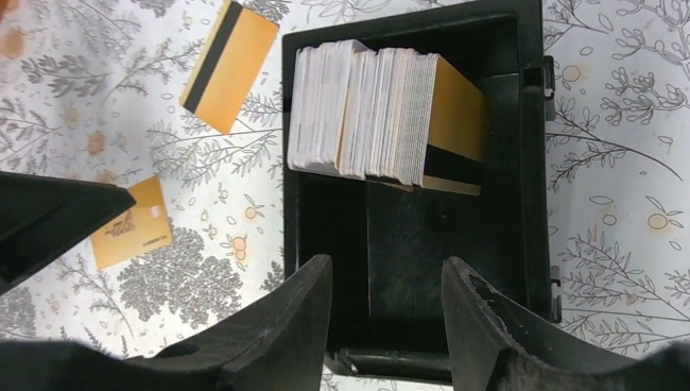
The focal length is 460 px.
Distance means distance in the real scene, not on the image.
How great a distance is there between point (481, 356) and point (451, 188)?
0.140 meters

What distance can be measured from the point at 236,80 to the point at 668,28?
10.59 inches

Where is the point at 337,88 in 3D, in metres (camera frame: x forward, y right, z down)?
(0.203, -0.003, -0.046)

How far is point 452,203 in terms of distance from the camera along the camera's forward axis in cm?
26.5

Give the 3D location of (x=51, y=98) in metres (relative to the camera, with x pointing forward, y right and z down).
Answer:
(0.426, -0.254, -0.084)

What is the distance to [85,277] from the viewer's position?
1.319 ft

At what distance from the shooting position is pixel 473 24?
18.9cm

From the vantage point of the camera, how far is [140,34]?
38.1 cm

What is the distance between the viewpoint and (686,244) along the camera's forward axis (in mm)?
214

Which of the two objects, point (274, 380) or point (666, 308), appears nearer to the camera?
point (274, 380)

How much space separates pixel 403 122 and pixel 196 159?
0.211 meters

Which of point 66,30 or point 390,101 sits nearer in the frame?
point 390,101

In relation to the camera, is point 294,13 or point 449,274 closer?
point 449,274

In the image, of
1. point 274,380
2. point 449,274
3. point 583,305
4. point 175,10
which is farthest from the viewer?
point 175,10

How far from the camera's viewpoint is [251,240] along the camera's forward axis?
0.330 meters

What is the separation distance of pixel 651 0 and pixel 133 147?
367 mm

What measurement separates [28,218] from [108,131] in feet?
0.474

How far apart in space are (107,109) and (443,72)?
312mm

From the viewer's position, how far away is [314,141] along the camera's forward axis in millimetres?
208

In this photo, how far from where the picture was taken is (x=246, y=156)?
333 millimetres

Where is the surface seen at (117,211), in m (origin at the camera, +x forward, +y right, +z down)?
(0.294, -0.138, 0.010)

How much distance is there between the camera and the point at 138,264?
0.376 metres

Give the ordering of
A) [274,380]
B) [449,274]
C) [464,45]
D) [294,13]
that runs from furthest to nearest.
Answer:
[294,13], [464,45], [449,274], [274,380]
